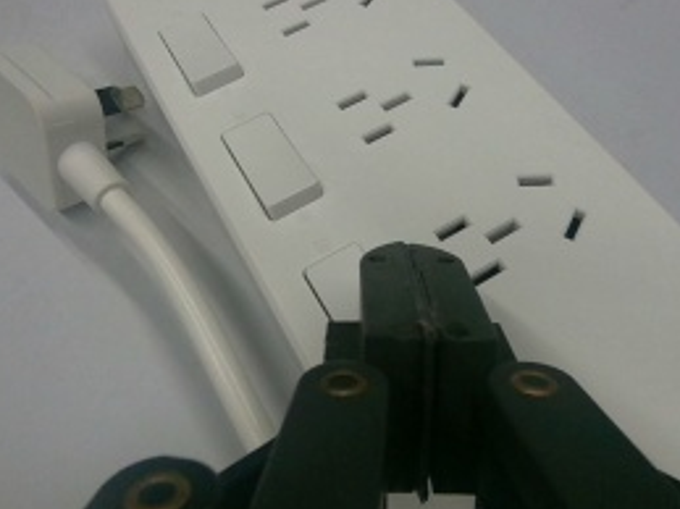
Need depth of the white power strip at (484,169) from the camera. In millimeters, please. 130 millimeters
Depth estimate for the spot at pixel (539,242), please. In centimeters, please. 12.1 centimeters
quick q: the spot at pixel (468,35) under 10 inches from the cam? yes
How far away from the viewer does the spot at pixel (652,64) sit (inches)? 6.8 inches
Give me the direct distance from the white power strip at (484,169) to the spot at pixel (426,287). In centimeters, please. 5.5 centimeters
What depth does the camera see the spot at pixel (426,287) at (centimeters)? 8.6 centimeters
